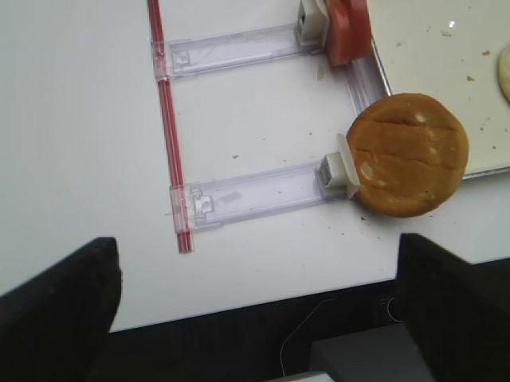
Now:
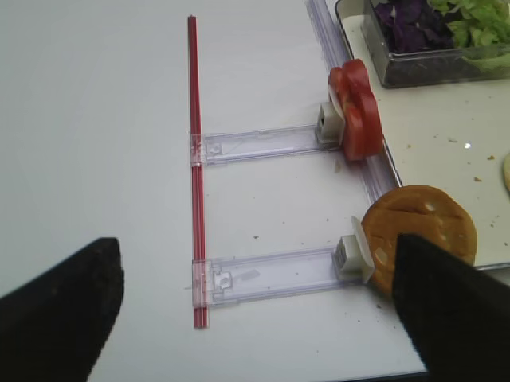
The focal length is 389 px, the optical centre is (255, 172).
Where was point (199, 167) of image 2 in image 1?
[166, 82]
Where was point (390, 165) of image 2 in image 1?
[378, 70]
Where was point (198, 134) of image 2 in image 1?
[160, 41]
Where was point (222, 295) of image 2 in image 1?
[205, 219]
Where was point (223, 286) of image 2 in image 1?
[205, 210]
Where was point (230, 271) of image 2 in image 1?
[211, 195]
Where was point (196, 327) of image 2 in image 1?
[181, 252]
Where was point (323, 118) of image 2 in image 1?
[304, 16]
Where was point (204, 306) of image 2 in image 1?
[187, 231]
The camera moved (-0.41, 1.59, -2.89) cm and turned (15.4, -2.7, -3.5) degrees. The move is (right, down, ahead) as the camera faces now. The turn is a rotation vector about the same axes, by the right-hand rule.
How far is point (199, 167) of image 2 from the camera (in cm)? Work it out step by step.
Same point in image 1: (166, 82)
Lens distortion: small
With the camera's turn undone = (166, 82) rotated by (-15.4, 2.7, 3.5) degrees = (190, 184)
Shift in y = 184 - 167 = 17 px
Pixels from centre = 184 - 172 = 12 px
Depth = (focal length * move down - pixels from centre * move ahead) / shift = (389 * 1.59 - 12 * (-2.89)) / 17 = (618.51 - (-34.68)) / 17 = 653.19 / 17 = 38.4 cm
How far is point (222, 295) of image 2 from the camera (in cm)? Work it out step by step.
Same point in image 1: (205, 219)
Lens distortion: small
With the camera's turn undone = (205, 219) rotated by (-15.4, 2.7, 3.5) degrees = (214, 328)
Shift in y = 328 - 295 = 33 px
Pixels from centre = 328 - 172 = 156 px
Depth = (focal length * move down - pixels from centre * move ahead) / shift = (389 * 1.59 - 156 * (-2.89)) / 33 = (618.51 - (-450.84)) / 33 = 1069.35 / 33 = 32.4 cm
